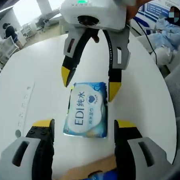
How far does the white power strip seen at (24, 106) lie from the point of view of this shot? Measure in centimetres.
About 26.8cm
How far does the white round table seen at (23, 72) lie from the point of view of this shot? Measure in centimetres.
About 37.5cm
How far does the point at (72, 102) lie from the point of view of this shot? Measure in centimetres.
About 19.0cm
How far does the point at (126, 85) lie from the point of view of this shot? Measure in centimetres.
About 27.2cm
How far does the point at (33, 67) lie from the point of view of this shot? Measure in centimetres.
About 37.9cm
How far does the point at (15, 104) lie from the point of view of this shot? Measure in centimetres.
About 27.4cm
